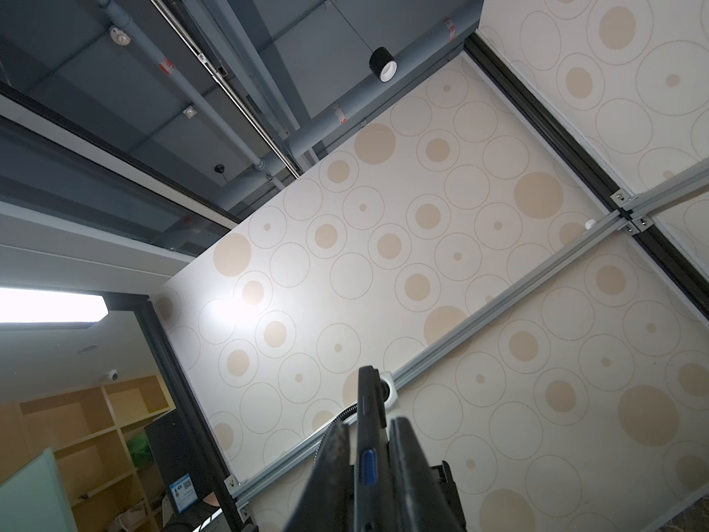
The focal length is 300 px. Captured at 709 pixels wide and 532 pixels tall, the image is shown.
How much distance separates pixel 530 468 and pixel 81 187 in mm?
2825

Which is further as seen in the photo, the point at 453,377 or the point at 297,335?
the point at 297,335

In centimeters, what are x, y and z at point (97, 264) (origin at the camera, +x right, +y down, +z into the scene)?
(-175.8, -0.9, 216.4)

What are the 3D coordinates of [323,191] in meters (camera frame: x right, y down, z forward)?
(-0.074, -0.176, 0.759)

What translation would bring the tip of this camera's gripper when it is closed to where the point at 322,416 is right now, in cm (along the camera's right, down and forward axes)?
(-7.3, 26.6, 58.0)

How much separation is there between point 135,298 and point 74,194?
6.535ft

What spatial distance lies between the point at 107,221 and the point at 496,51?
276.3cm

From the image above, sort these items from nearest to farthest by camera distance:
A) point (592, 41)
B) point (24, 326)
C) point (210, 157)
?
1. point (592, 41)
2. point (24, 326)
3. point (210, 157)

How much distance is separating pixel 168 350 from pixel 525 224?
2.921ft

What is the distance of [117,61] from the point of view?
2030mm

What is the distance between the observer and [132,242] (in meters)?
2.211

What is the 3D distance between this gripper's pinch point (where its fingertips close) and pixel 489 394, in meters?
0.621

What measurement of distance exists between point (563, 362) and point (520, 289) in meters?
0.165

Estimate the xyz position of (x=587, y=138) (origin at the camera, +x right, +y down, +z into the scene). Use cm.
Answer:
(49.9, -25.5, 60.5)

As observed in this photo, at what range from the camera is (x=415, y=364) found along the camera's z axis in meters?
0.631

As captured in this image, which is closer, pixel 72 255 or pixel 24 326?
pixel 24 326

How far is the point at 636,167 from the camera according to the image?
0.540 meters

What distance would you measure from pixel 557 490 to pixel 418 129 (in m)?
0.787

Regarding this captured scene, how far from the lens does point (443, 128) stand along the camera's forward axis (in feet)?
2.380

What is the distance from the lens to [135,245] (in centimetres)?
223.1

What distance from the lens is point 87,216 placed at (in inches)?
88.41

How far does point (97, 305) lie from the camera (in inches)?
25.33

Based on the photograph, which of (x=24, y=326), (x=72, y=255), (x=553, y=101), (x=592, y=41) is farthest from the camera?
(x=72, y=255)

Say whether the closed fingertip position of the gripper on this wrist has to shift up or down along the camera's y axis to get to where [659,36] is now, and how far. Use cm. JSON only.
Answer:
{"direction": "up", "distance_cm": 36.0}

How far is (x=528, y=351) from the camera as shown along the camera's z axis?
60.8 cm

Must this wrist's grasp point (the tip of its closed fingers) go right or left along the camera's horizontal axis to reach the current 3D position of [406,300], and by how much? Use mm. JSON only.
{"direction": "right", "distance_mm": 117}

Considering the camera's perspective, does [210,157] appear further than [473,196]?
Yes
